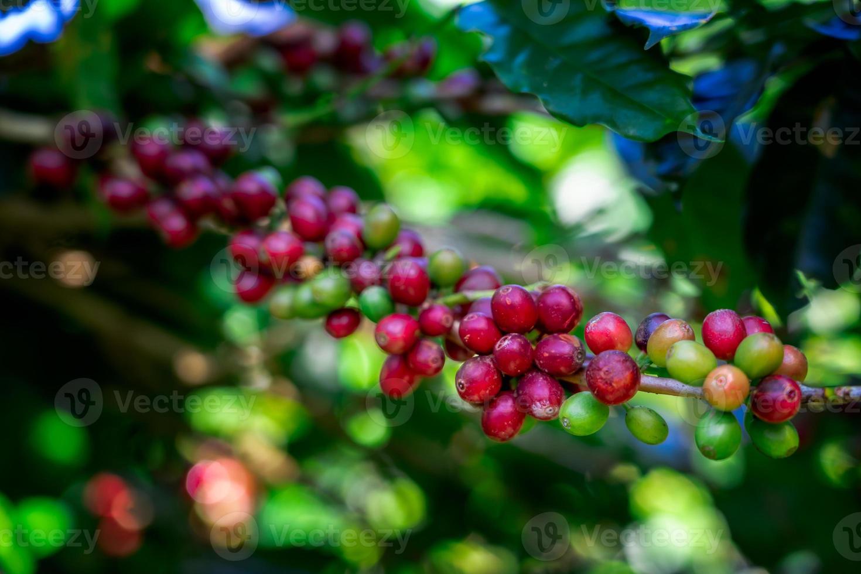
the coffee cherry at pixel [613, 377] range from camera:
26 centimeters
estimated depth of the green coffee cherry at pixel [759, 355]:
26 centimeters
